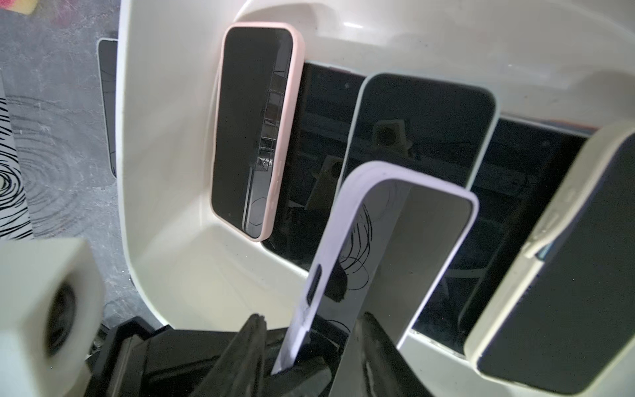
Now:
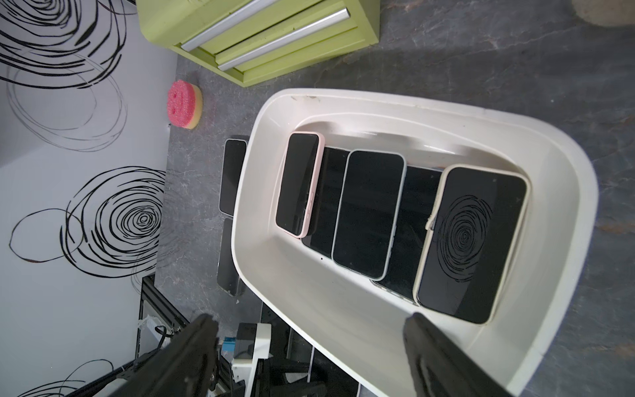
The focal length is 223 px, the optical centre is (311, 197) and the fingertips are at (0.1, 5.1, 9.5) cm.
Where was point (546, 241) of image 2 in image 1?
out of view
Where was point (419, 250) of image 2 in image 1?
[484, 278]
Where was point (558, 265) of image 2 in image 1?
out of view
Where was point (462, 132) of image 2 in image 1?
out of view
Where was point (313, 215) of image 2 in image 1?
[281, 200]
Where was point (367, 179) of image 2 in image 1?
[402, 137]
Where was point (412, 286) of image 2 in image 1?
[463, 336]
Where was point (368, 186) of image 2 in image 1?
[403, 152]
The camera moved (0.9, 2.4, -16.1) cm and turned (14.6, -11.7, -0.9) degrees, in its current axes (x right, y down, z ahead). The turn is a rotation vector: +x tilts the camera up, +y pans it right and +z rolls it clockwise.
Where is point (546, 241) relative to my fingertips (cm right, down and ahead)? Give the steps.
Same point in image 1: out of view, so can't triangulate
Estimated depth ≈ 18.4 cm
Right of the camera ≈ 19.5 cm
Down from the camera ≈ 3.4 cm
Offset = (right, down, depth) - fingertips = (19.5, 3.4, 18.4) - (0.1, 5.1, 9.5) = (19.4, -1.7, 8.9) cm
Is that point where the fingertips would close? no
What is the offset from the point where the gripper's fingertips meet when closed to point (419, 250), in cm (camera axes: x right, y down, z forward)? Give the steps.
Same point in image 1: (484, 278)
Lens distortion: small
Corrected for the turn = (484, 278) rotated by (-14.6, 11.7, 0.9) degrees = (612, 387)
Parallax in x = 612 - 419 = 193 px
Pixels from centre = 612 - 311 = 301 px
Depth = (focal length × move right - pixels from centre × move ahead) / parallax = (223 × 0.9 - 301 × (-16.1)) / 193 = (200.7 - (-4846.1)) / 193 = 5046.8 / 193 = 26.1 cm
Right of the camera ≈ 12.8 cm
Down from the camera ≈ 5.9 cm
Offset = (right, down, depth) - fingertips = (12.8, 5.9, 26.1) - (0.1, 5.1, 9.5) = (12.7, 0.8, 16.6) cm
Is that point where the fingertips would close? no
